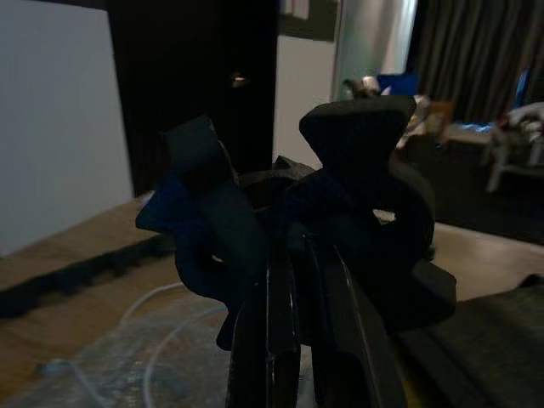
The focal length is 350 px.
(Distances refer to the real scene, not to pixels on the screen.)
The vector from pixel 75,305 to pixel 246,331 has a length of 37 centimeters.
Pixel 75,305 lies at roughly 37 centimeters from the camera.
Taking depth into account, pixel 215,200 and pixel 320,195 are 4 centimeters apart.
